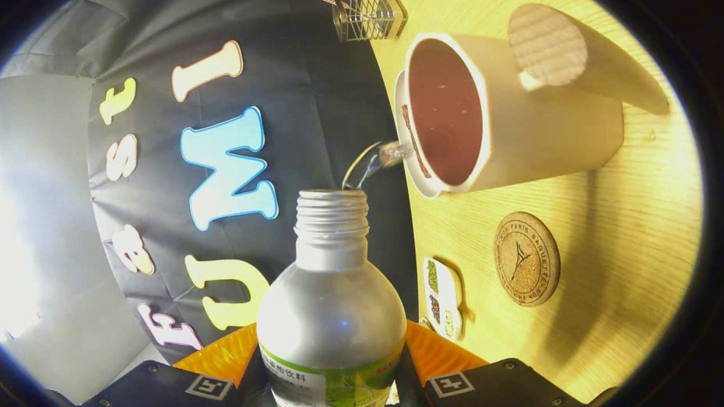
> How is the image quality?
Bright, with strong fisheye distortion
> Could you estimate how far the white cup at (511, 114) is from the camera, in millimetres? No need to be exact. Write numbers in words.
sixty-one millimetres
> Can you tell me which is farther away, the silver bottle at (331, 299) or the little white dish at (441, 298)?
the little white dish
> What depth does the camera see the spot at pixel (405, 386) at, in millimetres? No need to be exact. Write numbers in words.
seventy-nine millimetres
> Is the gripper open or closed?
The gripper is closed around a bottle.
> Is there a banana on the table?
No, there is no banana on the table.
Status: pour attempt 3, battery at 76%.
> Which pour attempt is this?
This is pour attempt 3.
> I want to know how far the round cork coaster at (525, 257) is from the camera. (Unit: millimetres) No need to be exact. Write numbers in words.
one hundred sixty-nine millimetres
